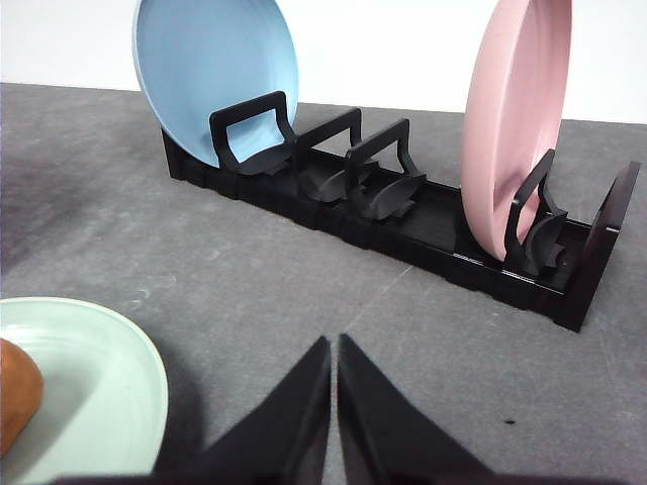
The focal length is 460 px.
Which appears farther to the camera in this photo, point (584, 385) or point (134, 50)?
point (134, 50)

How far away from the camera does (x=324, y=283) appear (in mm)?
340

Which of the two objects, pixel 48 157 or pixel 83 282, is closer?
pixel 83 282

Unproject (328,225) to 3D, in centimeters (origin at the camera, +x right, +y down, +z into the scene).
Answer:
(-0.4, -1.3, 39.3)

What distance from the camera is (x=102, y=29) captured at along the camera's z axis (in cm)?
70.7

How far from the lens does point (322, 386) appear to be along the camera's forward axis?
97mm

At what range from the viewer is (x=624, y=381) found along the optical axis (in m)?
0.268

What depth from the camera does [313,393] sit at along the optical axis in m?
0.092

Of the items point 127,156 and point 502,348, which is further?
point 127,156

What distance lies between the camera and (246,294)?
0.327m

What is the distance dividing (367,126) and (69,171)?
0.365 meters

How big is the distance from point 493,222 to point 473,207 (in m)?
0.015

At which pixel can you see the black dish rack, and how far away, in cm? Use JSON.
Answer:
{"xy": [425, 217], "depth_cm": 41.7}

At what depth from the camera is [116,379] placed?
253 mm

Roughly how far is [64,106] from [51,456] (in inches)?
23.82

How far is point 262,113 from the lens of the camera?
494mm

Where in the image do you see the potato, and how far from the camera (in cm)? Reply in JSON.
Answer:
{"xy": [17, 409], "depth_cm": 21.4}

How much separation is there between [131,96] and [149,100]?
383mm

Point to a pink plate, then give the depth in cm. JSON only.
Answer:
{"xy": [517, 121], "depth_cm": 36.5}

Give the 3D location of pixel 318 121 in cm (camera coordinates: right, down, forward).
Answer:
(-1.9, -16.8, 64.1)

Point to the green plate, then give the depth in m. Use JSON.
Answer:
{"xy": [95, 384], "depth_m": 0.252}
